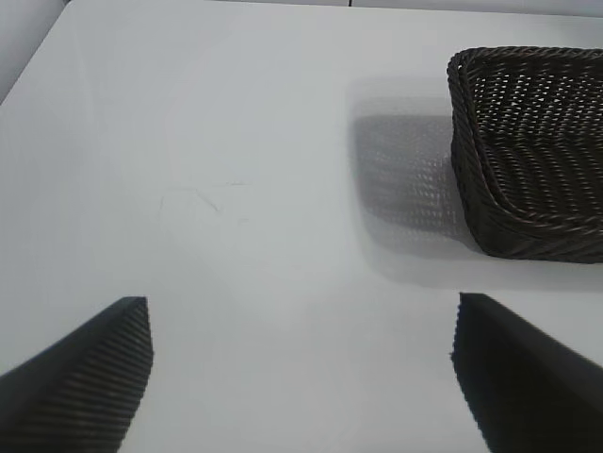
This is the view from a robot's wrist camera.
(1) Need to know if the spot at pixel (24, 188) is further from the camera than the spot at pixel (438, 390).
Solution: yes
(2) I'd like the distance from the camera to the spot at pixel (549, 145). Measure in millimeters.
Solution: 498 millimetres
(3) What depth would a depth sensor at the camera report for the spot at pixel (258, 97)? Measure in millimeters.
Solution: 542 millimetres
